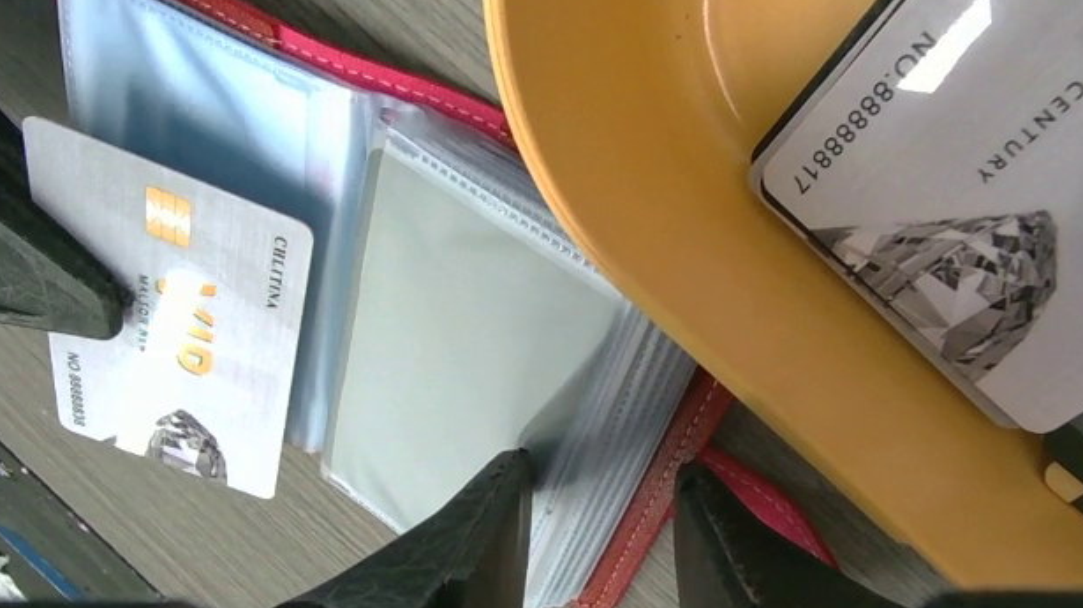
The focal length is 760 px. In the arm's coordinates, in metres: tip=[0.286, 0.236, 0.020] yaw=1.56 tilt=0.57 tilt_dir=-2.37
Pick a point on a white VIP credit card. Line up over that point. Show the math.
White VIP credit card: at (171, 390)
Going straight down, the gripper lands at: (600, 473)
Error right in the picture ≈ -0.101 m
Error up in the picture ≈ 0.004 m
Picture right, in the arm's axes = (cos(yaw), sin(yaw)) = (cos(1.56), sin(1.56)) = (0.011, 1.000)
Picture up, in the arm's axes = (-sin(yaw), cos(yaw)) = (-1.000, 0.011)
Move = error right · picture right + error up · picture up = -0.101 · (0.011, 1.000) + 0.004 · (-1.000, 0.011) = (-0.005, -0.101) m
Goal = tip + move = (0.286, 0.236) + (-0.005, -0.101) = (0.281, 0.135) m
Length of the move = √((-0.005)² + (-0.101)²) = 0.101 m
Lined up before moving (within 0.02 m)? 0.101 ≥ 0.02, so no
